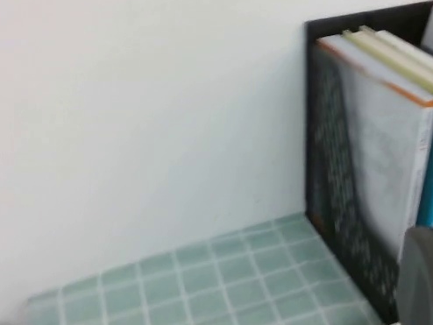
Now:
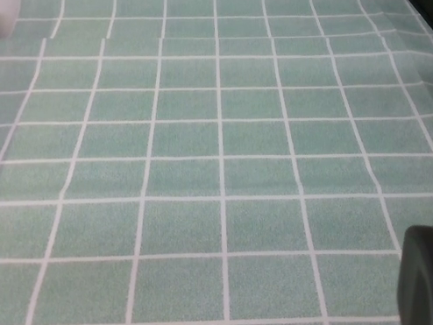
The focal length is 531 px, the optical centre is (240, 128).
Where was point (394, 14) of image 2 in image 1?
[316, 260]
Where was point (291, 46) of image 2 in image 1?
[248, 318]
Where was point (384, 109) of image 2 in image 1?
out of view
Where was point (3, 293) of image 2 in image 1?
out of view
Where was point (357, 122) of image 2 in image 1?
out of view
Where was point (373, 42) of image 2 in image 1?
[307, 300]
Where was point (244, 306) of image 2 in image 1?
out of view
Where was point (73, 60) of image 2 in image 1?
out of view
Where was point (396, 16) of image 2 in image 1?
[318, 262]
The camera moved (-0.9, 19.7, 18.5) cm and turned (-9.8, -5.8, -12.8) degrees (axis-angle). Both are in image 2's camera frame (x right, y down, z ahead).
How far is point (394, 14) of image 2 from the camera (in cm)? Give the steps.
Match in image 1: (316, 260)
Lens distortion: small
Corrected for the turn = (316, 260) rotated by (9.8, 5.8, 12.8) degrees = (347, 188)
Disparity in y = 188 - 14 = 174 px
Pixels from centre = 188 - 128 = 60 px
Depth = (focal length * move down - pixels from centre * move ahead) / disparity = (531 * 19.7 - 60 * 18.5) / 174 = (10460.7 - 1110) / 174 = 9350.7 / 174 = 53.7 cm
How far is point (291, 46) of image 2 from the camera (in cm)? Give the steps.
Match in image 1: (248, 318)
Lens distortion: small
Corrected for the turn = (248, 318) rotated by (9.8, 5.8, 12.8) degrees = (269, 225)
Disparity in y = 225 - 46 = 179 px
Pixels from centre = 225 - 128 = 97 px
Depth = (focal length * move down - pixels from centre * move ahead) / disparity = (531 * 19.7 - 97 * 18.5) / 179 = (10460.7 - 1794.5) / 179 = 8666.2 / 179 = 48.4 cm
